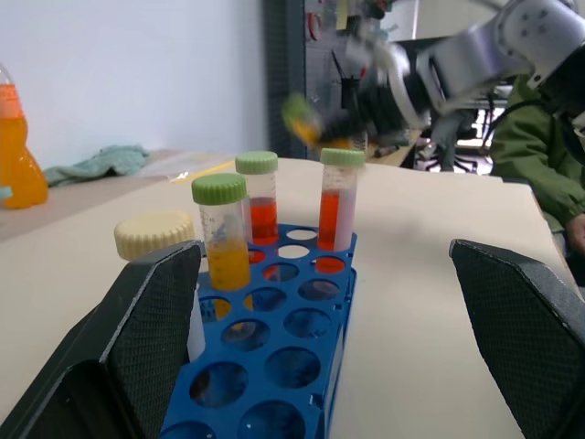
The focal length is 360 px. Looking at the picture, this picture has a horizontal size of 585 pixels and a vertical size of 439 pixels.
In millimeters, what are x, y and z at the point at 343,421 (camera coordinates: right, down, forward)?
(28, 111, 197)

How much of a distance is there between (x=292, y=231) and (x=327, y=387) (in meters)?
0.18

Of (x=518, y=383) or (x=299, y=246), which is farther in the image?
(x=299, y=246)

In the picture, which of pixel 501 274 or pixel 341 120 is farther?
pixel 341 120

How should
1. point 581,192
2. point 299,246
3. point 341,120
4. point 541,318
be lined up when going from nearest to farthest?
point 541,318 < point 299,246 < point 341,120 < point 581,192

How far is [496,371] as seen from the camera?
79 mm

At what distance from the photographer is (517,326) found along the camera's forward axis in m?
0.07

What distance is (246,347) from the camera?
194 millimetres

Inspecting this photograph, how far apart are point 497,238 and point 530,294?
390mm

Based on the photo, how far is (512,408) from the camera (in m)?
0.07

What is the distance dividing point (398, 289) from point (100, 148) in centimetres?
69.4

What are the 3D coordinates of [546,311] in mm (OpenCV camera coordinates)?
(46, 16, 64)

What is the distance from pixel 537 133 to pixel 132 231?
3.255 feet

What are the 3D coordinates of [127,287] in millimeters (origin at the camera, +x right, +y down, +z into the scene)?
(-32, 13, 69)

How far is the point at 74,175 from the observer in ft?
2.15

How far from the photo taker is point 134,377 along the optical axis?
63mm

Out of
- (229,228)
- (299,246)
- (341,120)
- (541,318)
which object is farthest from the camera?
(341,120)

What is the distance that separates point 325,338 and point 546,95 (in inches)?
11.19

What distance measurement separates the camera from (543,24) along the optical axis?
277 mm

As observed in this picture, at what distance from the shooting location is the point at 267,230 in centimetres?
30.1

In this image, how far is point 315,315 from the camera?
0.708 feet

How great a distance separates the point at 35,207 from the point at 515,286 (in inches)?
25.64

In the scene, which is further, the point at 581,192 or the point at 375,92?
the point at 581,192
